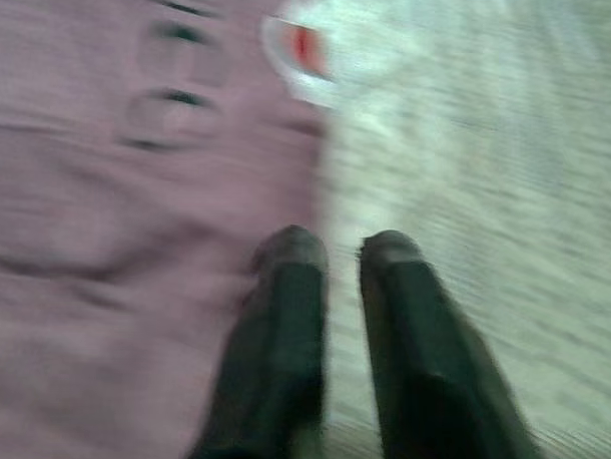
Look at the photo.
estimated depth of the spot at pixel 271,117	0.246 m
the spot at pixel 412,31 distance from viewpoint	0.333 m
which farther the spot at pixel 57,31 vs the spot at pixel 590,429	The spot at pixel 57,31
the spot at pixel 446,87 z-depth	0.300 m
